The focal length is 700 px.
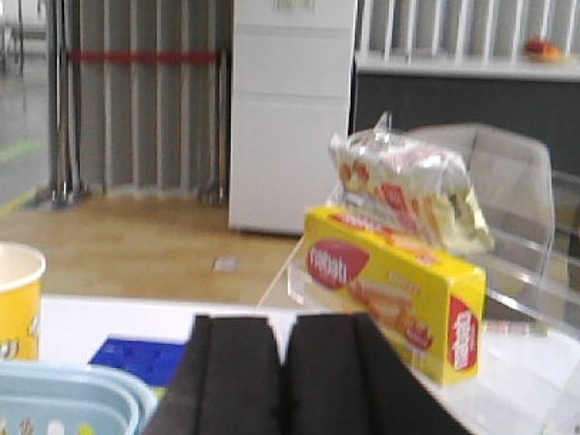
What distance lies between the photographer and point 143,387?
1.466 ft

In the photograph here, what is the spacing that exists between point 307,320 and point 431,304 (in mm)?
438

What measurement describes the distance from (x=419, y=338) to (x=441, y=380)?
3.3 cm

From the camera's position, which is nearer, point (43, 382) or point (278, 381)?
point (278, 381)

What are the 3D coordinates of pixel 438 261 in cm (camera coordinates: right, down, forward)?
(11.4, 3.4, 54.7)

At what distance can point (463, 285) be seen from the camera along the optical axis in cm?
52.3

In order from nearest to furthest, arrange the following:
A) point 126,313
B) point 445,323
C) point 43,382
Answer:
point 43,382 < point 445,323 < point 126,313

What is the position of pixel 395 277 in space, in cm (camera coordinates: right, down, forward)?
(8.4, 4.7, 56.6)

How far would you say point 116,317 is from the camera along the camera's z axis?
3.117ft

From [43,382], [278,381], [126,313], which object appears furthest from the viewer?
[126,313]

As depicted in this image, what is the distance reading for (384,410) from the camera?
0.087 metres

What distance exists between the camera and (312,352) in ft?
0.338

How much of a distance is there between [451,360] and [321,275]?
16.0 cm

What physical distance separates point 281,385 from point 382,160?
517 millimetres

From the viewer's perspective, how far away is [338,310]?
644mm

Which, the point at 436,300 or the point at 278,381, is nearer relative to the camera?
the point at 278,381

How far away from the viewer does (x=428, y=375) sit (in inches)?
21.74

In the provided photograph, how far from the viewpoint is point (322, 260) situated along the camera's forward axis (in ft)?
2.145

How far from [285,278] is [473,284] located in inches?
8.79

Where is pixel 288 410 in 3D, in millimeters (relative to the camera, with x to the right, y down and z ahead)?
(0, 25, 94)

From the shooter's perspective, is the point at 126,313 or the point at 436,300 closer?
the point at 436,300

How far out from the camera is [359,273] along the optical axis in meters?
0.607
